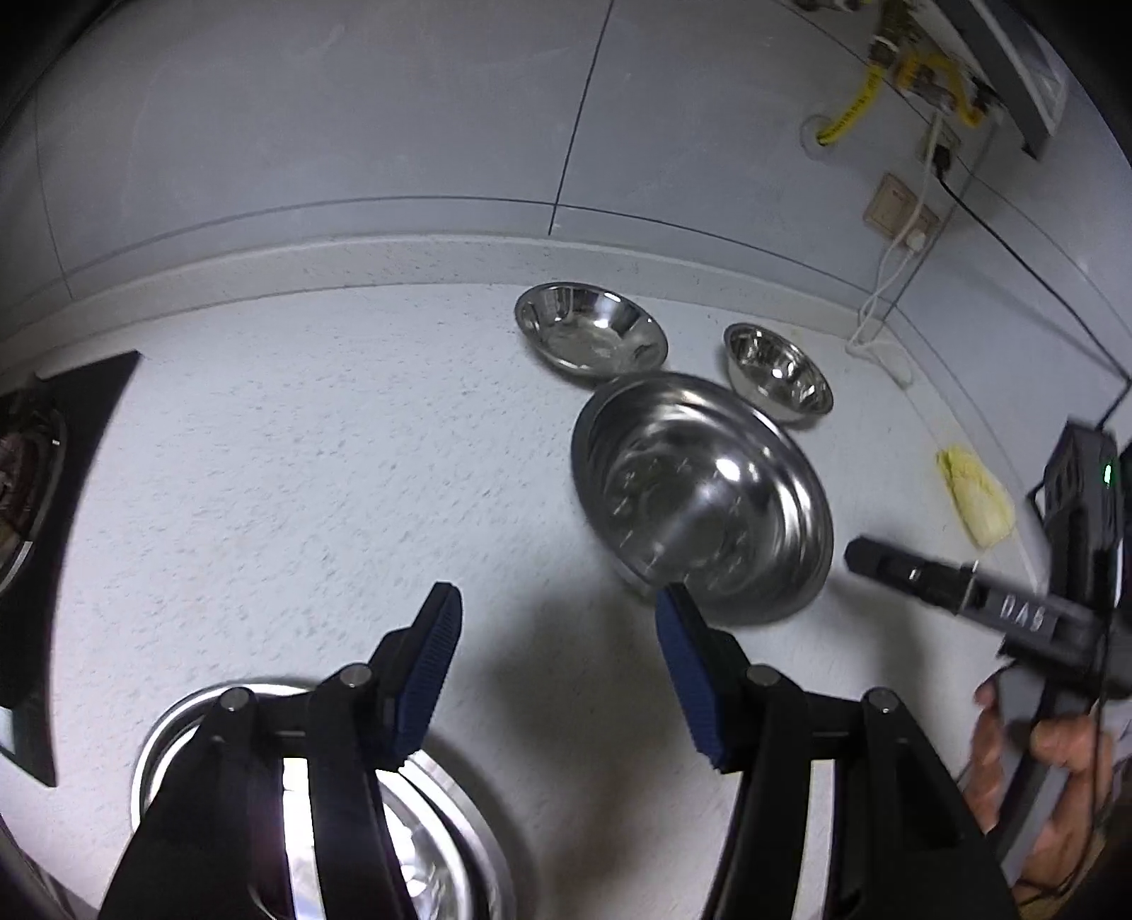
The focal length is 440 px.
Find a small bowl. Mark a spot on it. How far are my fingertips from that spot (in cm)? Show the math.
Where the fingertips would meet: pixel (560, 586), depth ≈ 13.1 cm
Small bowl: pixel (587, 330), depth ≈ 37.1 cm
Ahead = object depth − fingertip depth = 37.1 − 13.1 = 24.0 cm
Right of the fingertips ≈ 2.3 cm
Down from the fingertips ≈ -16.1 cm
Total distance = √(ahead² + right² + down²) = √(24.0² + 2.3² + (-16.1)²) = 29.0 cm
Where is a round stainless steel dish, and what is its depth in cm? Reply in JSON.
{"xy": [697, 493], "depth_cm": 29.8}
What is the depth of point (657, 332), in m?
0.353
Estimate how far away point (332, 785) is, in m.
0.047
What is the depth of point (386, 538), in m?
0.231
